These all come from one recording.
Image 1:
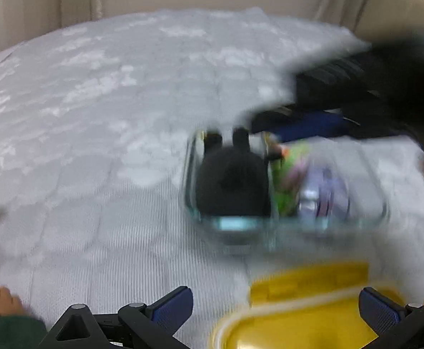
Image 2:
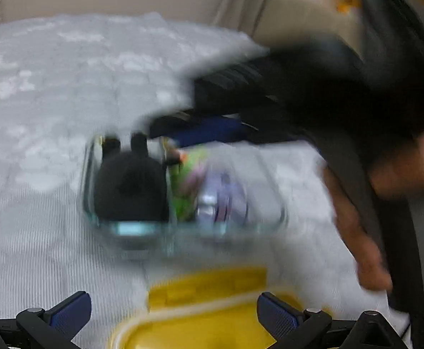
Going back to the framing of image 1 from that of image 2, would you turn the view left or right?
left
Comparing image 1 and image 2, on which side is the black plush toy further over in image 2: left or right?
left
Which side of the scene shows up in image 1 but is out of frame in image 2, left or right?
left
